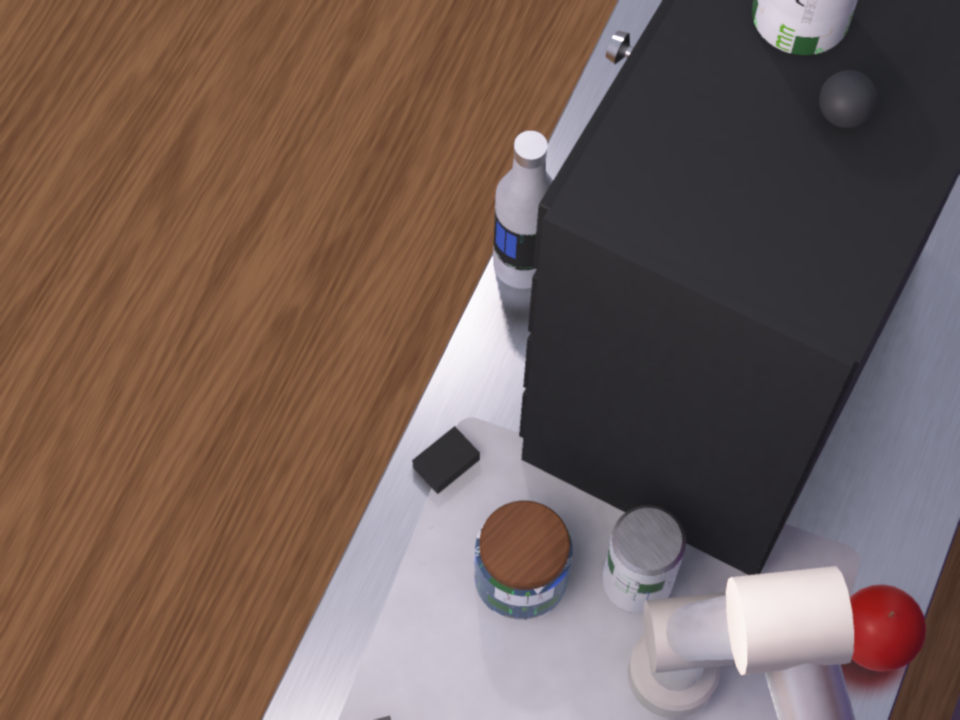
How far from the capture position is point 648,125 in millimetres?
1446

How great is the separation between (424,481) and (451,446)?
0.143 ft

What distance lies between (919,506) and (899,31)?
21.32 inches

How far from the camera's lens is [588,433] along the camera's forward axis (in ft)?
5.621

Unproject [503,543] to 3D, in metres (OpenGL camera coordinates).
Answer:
(0.021, -0.164, -1.711)

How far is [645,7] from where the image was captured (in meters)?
2.074

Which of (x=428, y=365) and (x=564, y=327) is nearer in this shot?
(x=564, y=327)

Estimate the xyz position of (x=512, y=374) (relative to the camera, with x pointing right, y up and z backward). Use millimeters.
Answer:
(32, -14, -1892)

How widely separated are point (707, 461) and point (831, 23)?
0.399 meters

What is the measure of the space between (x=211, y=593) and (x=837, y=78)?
146.0cm

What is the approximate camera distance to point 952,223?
1.969 metres

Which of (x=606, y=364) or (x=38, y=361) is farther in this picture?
(x=38, y=361)

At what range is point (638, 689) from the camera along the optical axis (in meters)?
1.730

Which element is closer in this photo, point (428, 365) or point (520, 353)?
point (520, 353)

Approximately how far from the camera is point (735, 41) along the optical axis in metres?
1.478

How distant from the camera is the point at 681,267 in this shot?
139.6 centimetres

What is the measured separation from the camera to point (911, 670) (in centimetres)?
259.3
